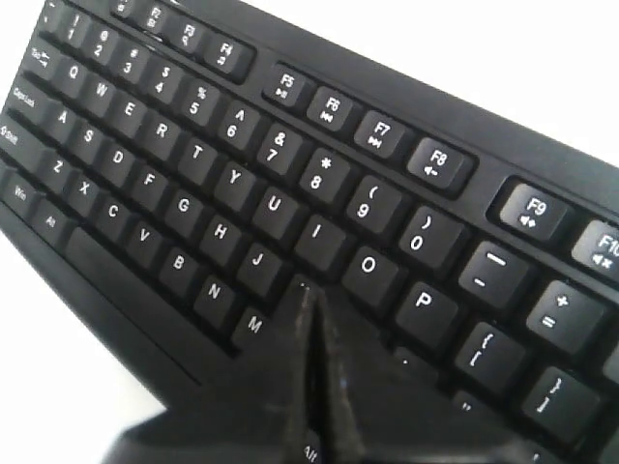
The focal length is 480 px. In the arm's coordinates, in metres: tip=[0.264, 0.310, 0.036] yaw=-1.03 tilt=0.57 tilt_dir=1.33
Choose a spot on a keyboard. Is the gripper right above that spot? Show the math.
Keyboard: at (205, 159)
Where the gripper would land: (350, 327)
Gap right in the image ≈ -0.057 m
Gap up in the image ≈ 0.054 m
Image right, in the arm's axes = (cos(yaw), sin(yaw)) = (cos(-1.03), sin(-1.03)) = (0.515, -0.857)
Image up, in the arm's axes = (-sin(yaw), cos(yaw)) = (0.857, 0.515)
Move = gap right * image right + gap up * image up = -0.057 * (0.515, -0.857) + 0.054 * (0.857, 0.515) = (0.017, 0.077) m
Target = tip + move = (0.264, 0.310) + (0.017, 0.077) = (0.281, 0.387) m
Length of the move = sqrt(0.017^2 + 0.077^2) = 0.079 m
Lined up (within 0.02 m)? 0.079 >= 0.02, so no
